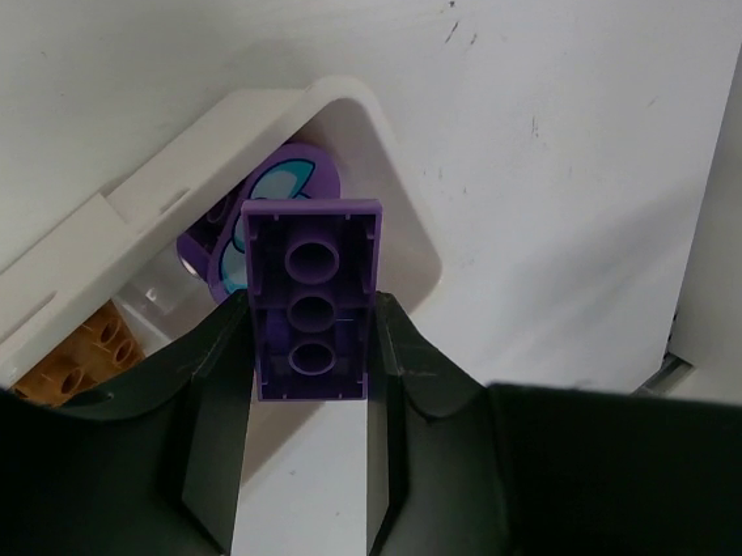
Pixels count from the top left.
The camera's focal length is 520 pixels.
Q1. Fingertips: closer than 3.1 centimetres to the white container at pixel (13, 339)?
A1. no

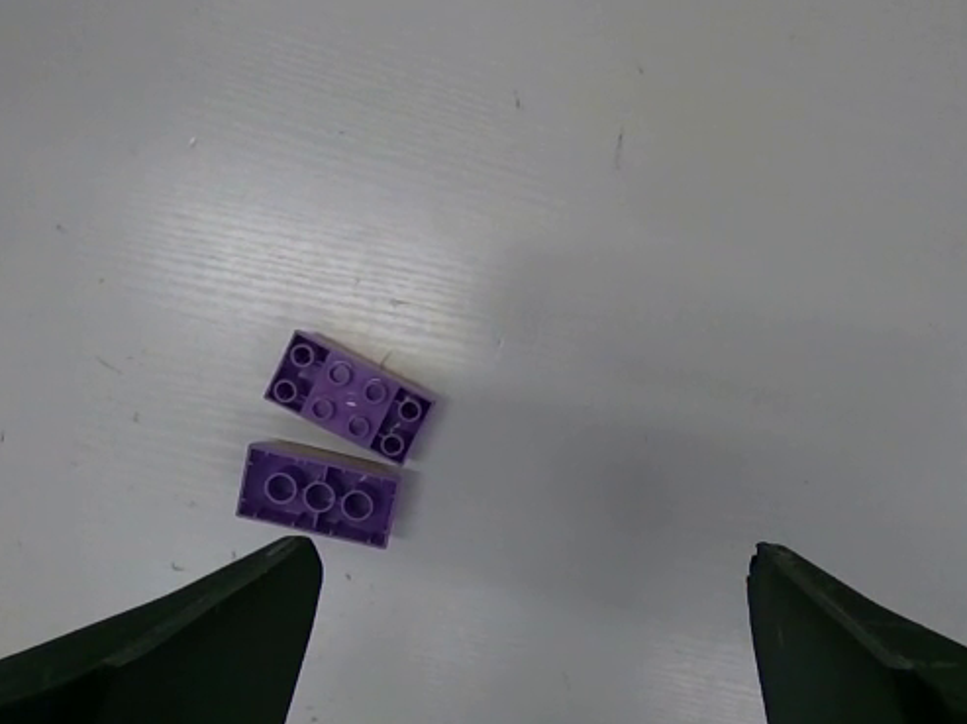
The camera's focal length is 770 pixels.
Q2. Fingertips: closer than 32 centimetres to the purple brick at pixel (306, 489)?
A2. yes

